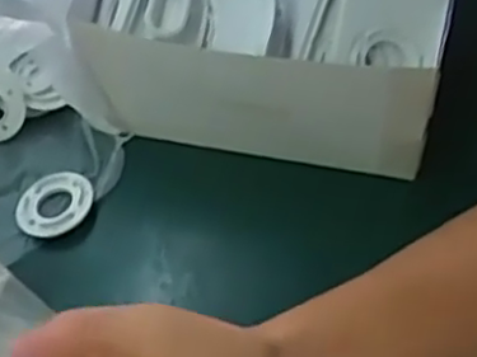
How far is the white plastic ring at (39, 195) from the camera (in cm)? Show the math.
Opposite edges: (16, 205), (92, 204)
True size ≈ 4.3 cm
Apparent size = √((92 - 16)² + (205 - 204)²) = 76 px
Focal length ≈ 840 px
Distance from the camera = focal length × true size / apparent size = 840 × 4.3 / 76 = 47.5 cm
